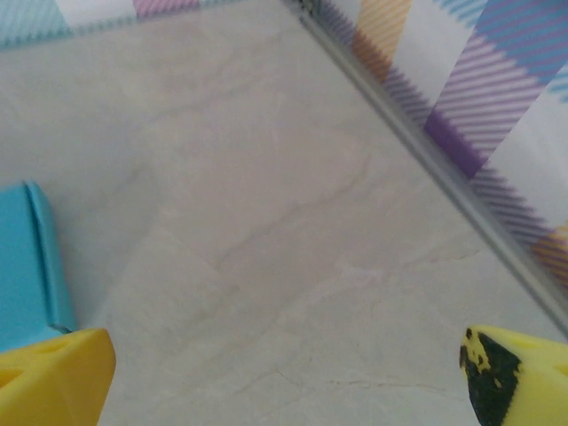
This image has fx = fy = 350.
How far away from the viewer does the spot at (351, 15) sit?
~485 millimeters
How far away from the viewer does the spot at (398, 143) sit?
~347 millimeters
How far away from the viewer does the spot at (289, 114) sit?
~366 millimeters
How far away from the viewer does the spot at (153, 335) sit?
~246 millimeters
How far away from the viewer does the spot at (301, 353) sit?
~241 millimeters
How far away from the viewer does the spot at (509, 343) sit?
~78 millimeters
